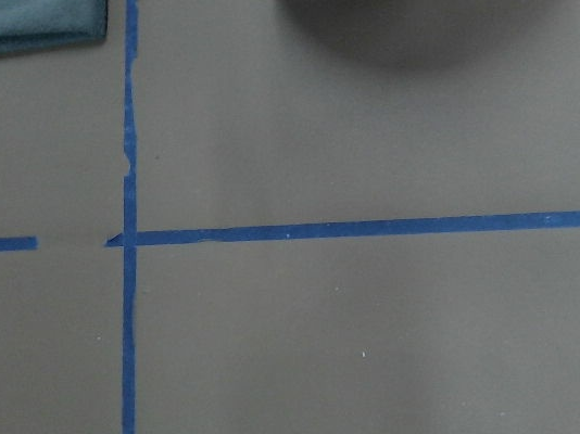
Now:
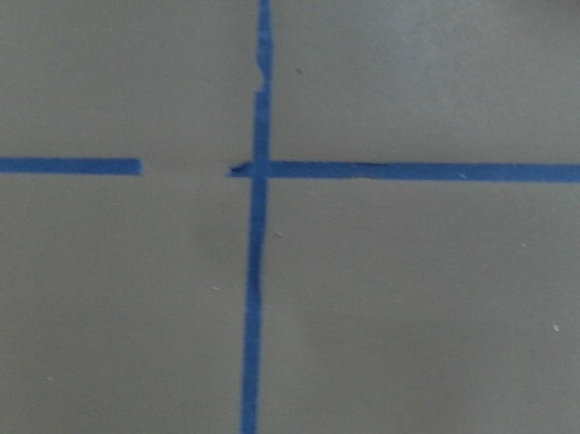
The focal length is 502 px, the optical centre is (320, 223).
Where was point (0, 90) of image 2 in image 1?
out of view
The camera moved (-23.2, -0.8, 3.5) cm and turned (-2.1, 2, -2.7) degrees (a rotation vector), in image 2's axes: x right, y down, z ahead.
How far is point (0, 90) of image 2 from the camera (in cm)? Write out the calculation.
Match in image 1: out of view, so can't triangulate
Estimated depth ≈ 34.9 cm
